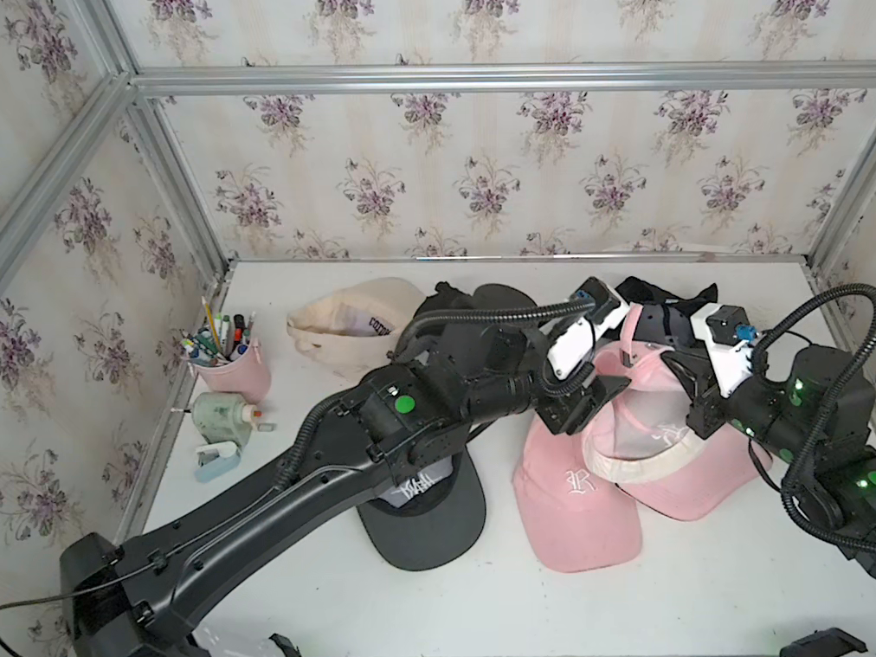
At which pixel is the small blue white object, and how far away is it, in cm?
(211, 460), 94.5 cm
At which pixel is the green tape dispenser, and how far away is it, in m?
(222, 418), 0.925 m
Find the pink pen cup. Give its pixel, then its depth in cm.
(222, 351), 99.0 cm
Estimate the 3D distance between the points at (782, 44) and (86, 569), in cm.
107.3
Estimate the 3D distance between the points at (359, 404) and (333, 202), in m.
0.774
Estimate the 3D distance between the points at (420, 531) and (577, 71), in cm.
73.7
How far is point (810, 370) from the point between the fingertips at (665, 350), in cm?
20.0
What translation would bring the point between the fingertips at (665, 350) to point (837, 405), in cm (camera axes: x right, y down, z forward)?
9.4, 3.8, -20.4
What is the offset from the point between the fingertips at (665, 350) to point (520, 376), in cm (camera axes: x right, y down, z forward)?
-17.5, 1.5, -18.3
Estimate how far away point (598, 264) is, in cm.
127.7
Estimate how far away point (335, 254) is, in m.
1.269
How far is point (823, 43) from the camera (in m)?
0.959
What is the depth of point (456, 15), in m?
0.935
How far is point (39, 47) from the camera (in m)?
0.800
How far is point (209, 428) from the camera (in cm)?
92.9
